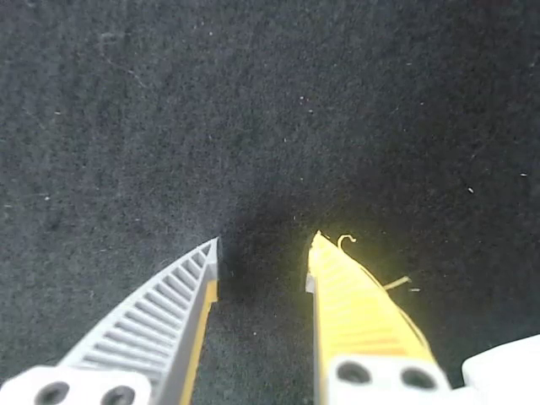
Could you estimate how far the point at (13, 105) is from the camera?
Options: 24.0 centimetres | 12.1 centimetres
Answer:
12.1 centimetres
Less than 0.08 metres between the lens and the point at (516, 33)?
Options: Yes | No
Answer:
No
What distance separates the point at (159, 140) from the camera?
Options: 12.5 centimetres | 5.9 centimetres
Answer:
12.5 centimetres
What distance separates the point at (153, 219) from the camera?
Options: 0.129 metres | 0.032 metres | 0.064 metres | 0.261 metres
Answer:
0.129 metres
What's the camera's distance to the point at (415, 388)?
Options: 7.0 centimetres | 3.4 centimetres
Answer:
7.0 centimetres
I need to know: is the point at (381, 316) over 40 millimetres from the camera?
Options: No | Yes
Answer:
Yes
